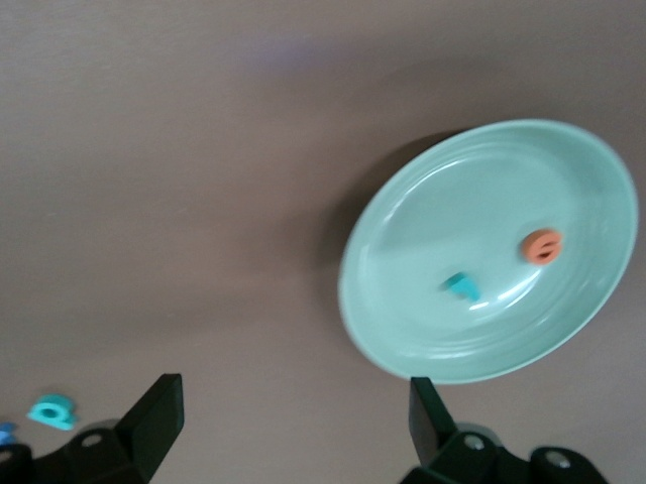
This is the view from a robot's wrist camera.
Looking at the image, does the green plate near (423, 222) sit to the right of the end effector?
Yep

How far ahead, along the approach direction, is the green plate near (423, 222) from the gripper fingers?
100 mm

